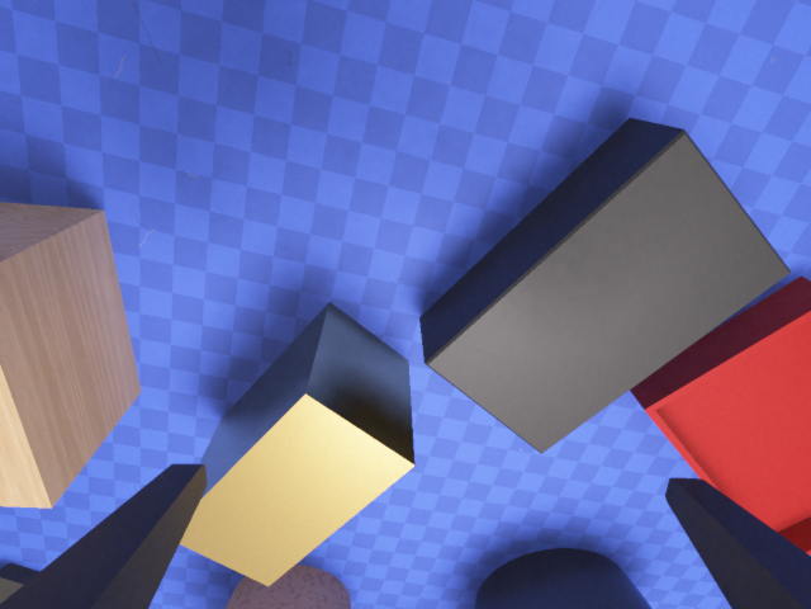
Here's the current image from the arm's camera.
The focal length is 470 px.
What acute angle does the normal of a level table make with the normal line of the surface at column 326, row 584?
78 degrees

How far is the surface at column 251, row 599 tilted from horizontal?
81 degrees

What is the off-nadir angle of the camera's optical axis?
27 degrees

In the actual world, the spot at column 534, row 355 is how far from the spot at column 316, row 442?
7 centimeters

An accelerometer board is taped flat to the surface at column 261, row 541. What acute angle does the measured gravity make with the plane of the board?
90 degrees

